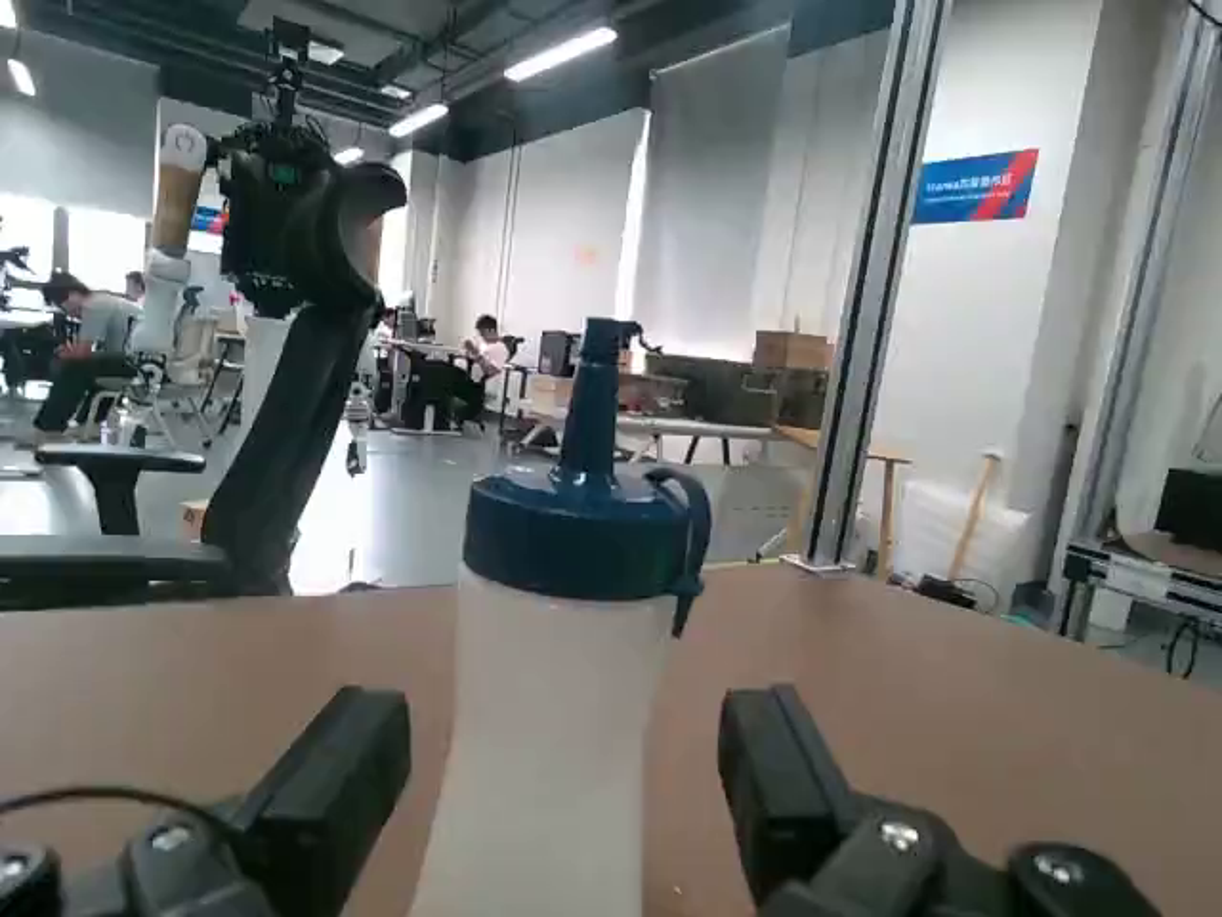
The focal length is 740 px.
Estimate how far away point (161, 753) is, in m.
0.312
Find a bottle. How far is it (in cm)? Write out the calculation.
Pixel: (579, 581)
Edges: (459, 610), (669, 639)
Size in pixels = sqrt((669 - 459)**2 + (639 - 610)**2) = 212 px
True size ~ 4.8 cm
Distance from the camera = focal length * true size / size in pixels = 740 * 4.8 / 212 = 16.8 cm
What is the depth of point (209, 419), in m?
5.319
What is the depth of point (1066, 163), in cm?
313.5
